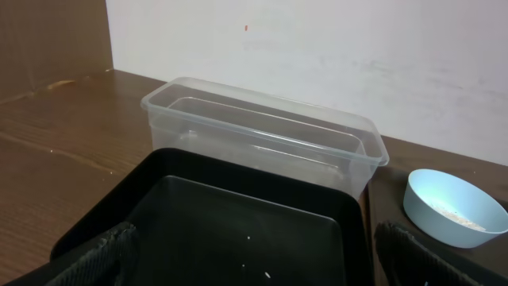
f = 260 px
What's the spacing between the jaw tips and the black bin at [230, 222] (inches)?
8.9
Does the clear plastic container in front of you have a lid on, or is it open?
Open, no lid
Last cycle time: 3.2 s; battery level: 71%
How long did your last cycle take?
My last cycle took 3.2 s.
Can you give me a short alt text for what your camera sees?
A black tray, a clear plastic container and a light blue bowl sit on a brown wooden surface.
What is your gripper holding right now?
Nothing
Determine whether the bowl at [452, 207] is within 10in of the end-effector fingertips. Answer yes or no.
No.
